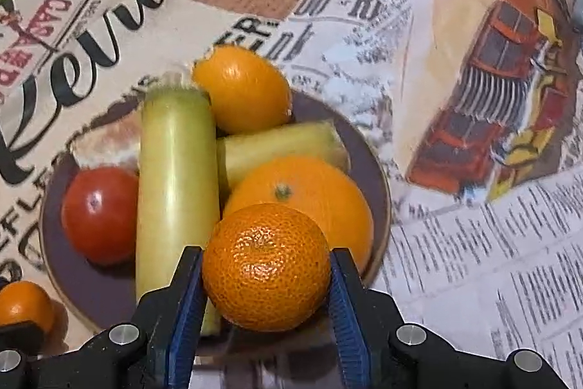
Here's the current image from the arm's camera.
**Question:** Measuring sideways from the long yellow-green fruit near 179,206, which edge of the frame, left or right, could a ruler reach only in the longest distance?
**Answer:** Right

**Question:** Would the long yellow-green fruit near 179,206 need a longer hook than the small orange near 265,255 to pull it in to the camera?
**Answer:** Yes

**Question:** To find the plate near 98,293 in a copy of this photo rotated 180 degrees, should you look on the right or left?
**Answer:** Right

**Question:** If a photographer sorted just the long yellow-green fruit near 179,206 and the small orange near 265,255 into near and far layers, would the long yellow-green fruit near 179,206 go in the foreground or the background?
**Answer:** The background

